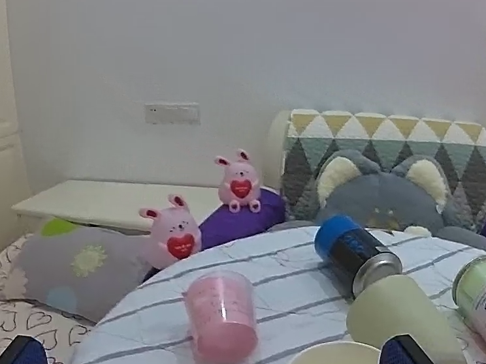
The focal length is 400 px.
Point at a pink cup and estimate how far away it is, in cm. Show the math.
Position in the image: (217, 301)
Edge pixels: (214, 273), (229, 363)
Span in the image = sqrt((229 - 214)^2 + (363 - 273)^2) = 91 px
Physical span ≈ 8.4 cm
Depth = focal length * physical span / span in the image = 400 * 8.4 / 91 = 36.9 cm
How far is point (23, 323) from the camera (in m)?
1.098
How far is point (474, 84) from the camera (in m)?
1.021
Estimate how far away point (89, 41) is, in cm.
154.6
